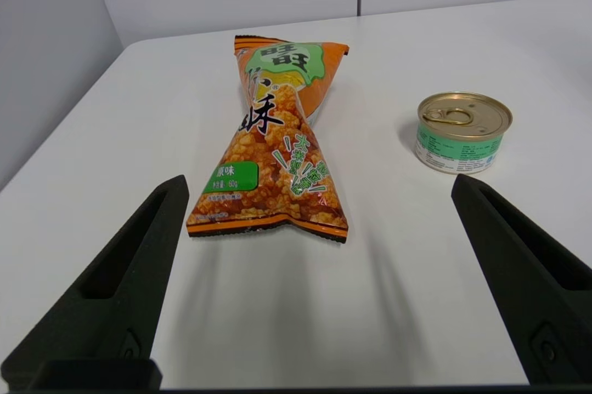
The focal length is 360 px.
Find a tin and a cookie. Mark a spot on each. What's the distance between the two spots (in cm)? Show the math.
Tin: pixel (462, 132), depth ≈ 25.0 cm
Cookie: pixel (277, 142), depth ≈ 20.7 cm
Offset in the image plane ≈ 13.0 cm
Depth offset = 25.0 - 20.7 = 4.3 cm
Straight-line distance = √(offset in the image plane² + depth offset²) = √(13.0² + 4.3²) = 13.7 cm
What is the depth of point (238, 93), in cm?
39.9
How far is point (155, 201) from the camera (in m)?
0.103
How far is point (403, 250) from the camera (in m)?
0.222
